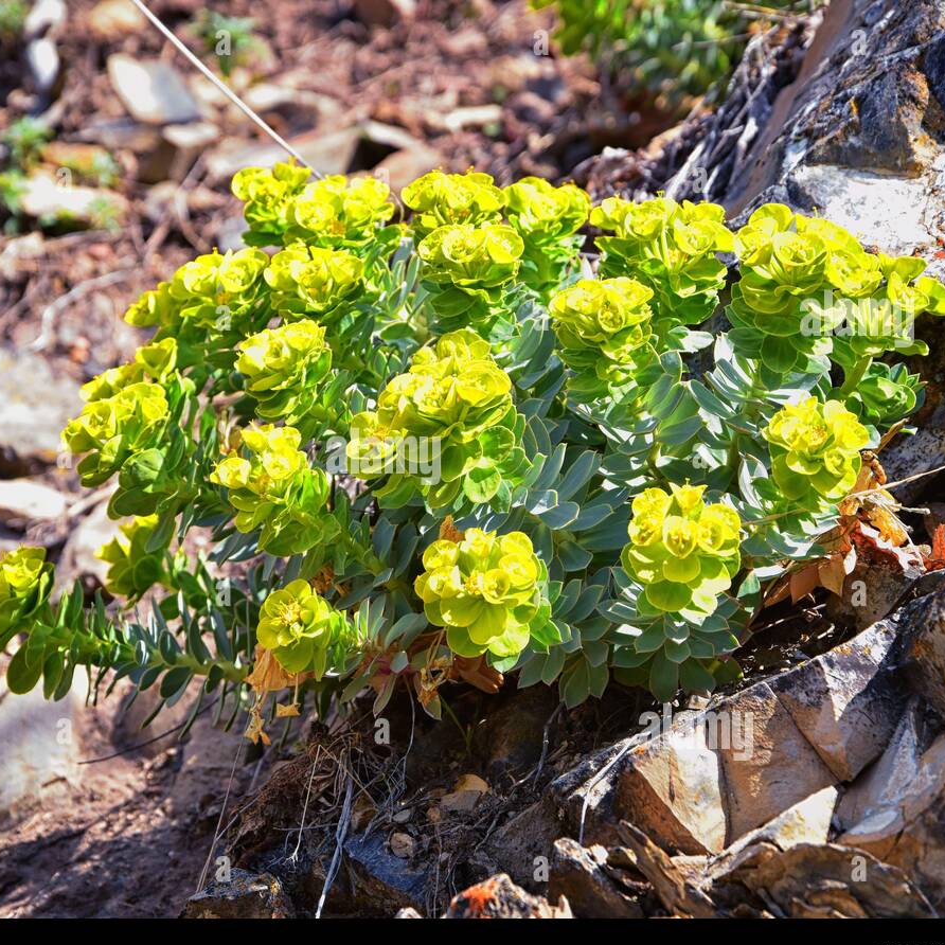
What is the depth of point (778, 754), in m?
2.436
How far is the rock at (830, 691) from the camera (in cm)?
243.0
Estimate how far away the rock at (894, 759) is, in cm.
231.6
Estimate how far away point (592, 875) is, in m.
2.285
